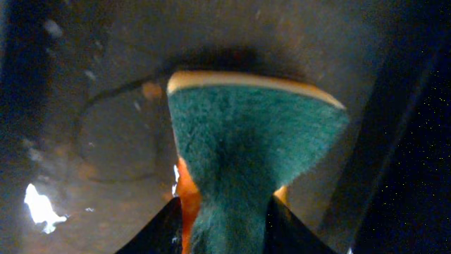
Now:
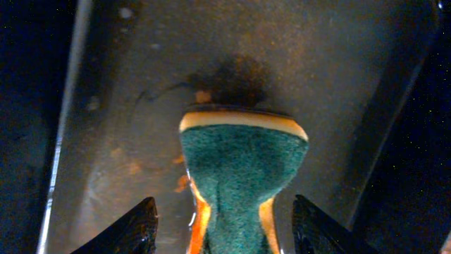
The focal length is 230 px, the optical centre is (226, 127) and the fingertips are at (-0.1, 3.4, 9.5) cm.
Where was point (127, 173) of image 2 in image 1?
[78, 180]
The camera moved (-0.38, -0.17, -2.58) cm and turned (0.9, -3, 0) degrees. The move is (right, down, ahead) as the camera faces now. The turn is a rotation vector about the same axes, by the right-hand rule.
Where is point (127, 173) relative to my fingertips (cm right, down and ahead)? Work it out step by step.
In image 1: (78, 180)
Lens distortion: small
Without the rotation = (78, 180) rotated by (-0.9, 3, 0) degrees = (94, 182)
Disparity in x = 94 − 127 = -33 px
Pixels from centre = 94 − 226 = -132 px
Depth = (focal length × move right − pixels from centre × move ahead) / disparity = (230 × (-0.38) − (-132) × (-2.58)) / (-33) = (-87.4 − 340.56) / (-33) = -427.96 / (-33) = 13.0 cm
Right of the camera = (x − centre x) × depth / focal length = (127 − 226) × 13.0 / 230 = -5.6 cm
Down from the camera = (y − centre y) × depth / focal length = (173 − 127) × 13.0 / 230 = 2.6 cm
Offset = (right, down, depth) − fingertips = (-5.6, 2.6, 13.0) − (-0.1, 3.4, 9.5) = (-5.5, -0.8, 3.5) cm
Would the fingertips close on that exact spot? no
